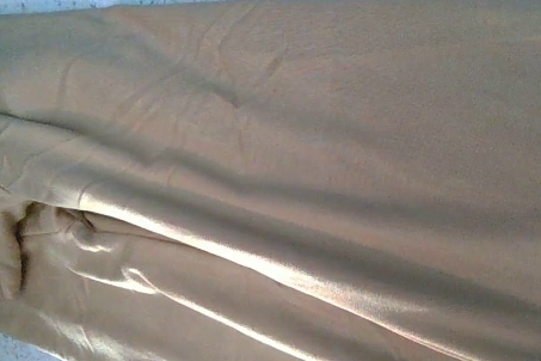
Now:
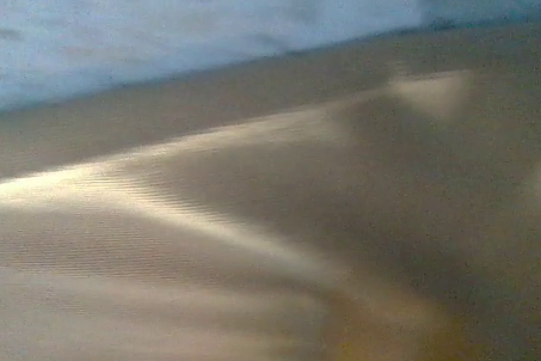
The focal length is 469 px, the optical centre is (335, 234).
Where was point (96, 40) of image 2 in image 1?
out of view
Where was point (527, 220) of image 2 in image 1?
out of view
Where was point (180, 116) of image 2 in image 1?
out of view
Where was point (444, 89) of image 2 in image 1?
out of view
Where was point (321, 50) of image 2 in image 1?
out of view
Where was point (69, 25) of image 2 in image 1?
out of view
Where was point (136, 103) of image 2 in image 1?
out of view
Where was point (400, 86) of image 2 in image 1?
out of view
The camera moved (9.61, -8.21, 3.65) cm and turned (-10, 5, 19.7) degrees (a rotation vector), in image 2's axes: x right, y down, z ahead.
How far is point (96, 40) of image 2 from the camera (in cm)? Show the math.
Match in image 1: out of view, so can't triangulate
Estimated depth ~ 7.0 cm
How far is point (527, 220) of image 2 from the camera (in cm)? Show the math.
Match in image 1: out of view, so can't triangulate
Estimated depth ~ 6.8 cm
